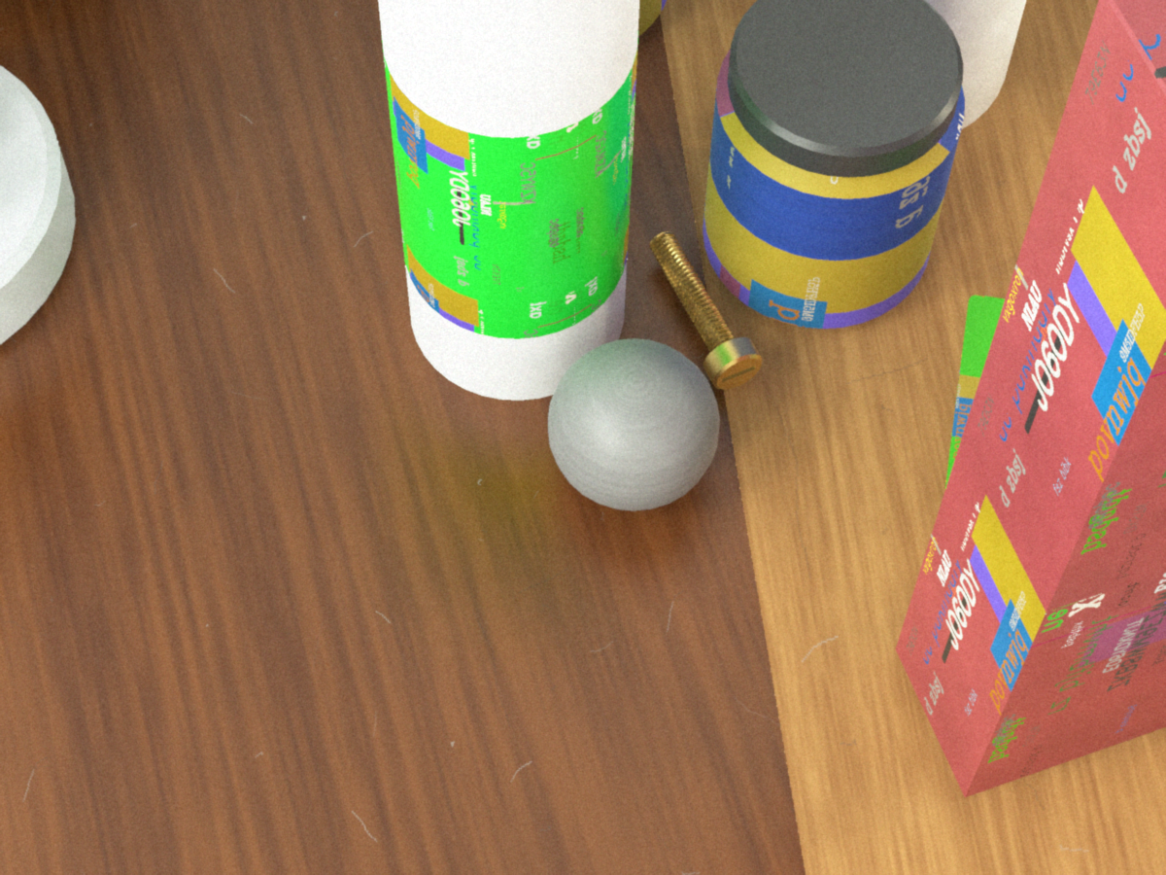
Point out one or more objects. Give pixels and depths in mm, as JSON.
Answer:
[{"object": "bolt", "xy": [724, 349], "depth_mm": 781}]

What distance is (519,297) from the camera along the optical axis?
2.416 feet

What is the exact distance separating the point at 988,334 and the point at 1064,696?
17.7 centimetres

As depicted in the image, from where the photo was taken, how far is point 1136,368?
50.2cm

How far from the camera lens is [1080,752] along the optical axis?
2.376ft

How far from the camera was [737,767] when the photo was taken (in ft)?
2.386

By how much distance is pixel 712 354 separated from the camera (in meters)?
0.783

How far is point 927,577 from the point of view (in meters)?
0.691

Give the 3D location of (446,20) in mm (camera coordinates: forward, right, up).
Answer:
(628, -37, 114)

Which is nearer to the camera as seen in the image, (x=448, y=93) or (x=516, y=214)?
(x=448, y=93)

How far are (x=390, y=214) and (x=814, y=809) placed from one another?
0.268 m

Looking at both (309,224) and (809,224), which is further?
(309,224)

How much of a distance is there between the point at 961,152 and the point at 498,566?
0.239 metres

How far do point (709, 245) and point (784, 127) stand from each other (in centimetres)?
9.3

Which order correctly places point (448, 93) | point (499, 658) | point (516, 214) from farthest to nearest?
1. point (499, 658)
2. point (516, 214)
3. point (448, 93)

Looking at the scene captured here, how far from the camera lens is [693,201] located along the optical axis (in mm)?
834

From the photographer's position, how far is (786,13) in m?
0.744

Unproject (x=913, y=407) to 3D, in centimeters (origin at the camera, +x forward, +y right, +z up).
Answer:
(79.2, 11.4, 1.0)
